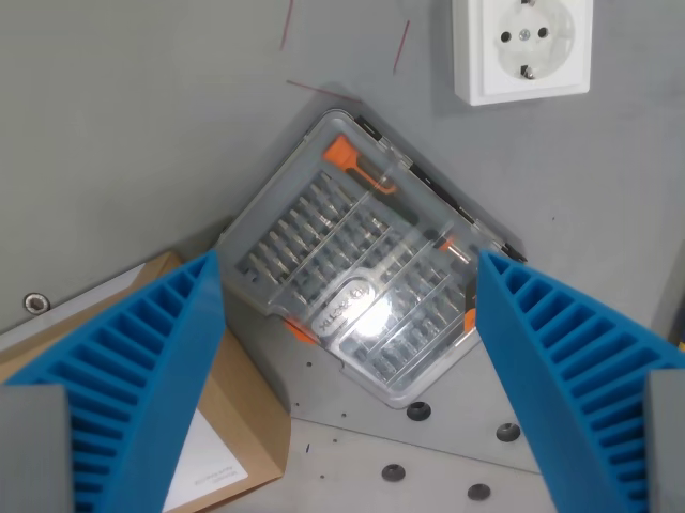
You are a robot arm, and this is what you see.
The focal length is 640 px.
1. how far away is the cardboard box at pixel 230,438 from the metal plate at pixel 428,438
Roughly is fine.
16 cm.
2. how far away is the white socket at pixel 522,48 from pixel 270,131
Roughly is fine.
15 cm.
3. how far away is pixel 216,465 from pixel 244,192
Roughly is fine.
18 cm.
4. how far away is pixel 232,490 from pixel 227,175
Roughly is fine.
21 cm.
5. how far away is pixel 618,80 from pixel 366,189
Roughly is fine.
16 cm.
